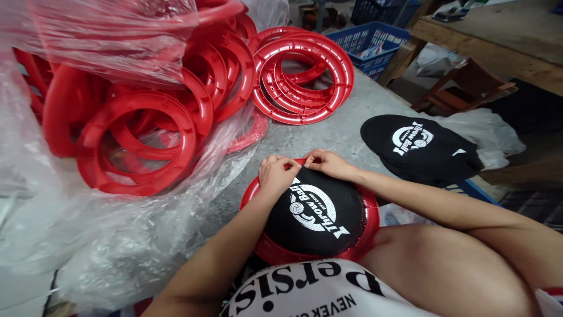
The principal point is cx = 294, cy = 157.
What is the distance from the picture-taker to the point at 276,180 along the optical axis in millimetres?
269

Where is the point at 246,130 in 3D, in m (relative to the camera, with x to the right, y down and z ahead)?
(-0.137, -0.103, 0.394)

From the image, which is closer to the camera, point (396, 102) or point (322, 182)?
point (322, 182)

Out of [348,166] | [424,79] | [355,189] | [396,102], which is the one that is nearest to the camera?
[348,166]

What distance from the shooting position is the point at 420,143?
384 millimetres

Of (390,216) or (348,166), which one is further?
(390,216)

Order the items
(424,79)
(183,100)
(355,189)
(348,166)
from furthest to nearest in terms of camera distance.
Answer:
(424,79) → (183,100) → (355,189) → (348,166)

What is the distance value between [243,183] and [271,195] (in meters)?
0.13

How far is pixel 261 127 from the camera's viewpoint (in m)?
0.41

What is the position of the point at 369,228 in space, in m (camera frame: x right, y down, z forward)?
(0.149, 0.185, 0.276)

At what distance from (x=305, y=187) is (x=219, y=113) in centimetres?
33.3

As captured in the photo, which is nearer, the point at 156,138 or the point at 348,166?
the point at 348,166

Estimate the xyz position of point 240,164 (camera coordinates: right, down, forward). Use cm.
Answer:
(-14.5, 2.1, 37.3)

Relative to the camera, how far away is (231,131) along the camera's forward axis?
0.35m

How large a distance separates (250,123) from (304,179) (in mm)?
266

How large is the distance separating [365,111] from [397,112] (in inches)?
4.10

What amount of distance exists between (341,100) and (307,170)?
327 mm

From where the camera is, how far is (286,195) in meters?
0.32

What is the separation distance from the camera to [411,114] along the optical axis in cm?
46.0

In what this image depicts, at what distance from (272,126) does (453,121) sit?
1.09 meters

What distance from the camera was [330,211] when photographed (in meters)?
0.29

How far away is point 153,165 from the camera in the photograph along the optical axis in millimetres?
361

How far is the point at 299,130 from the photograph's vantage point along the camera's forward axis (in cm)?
43.6
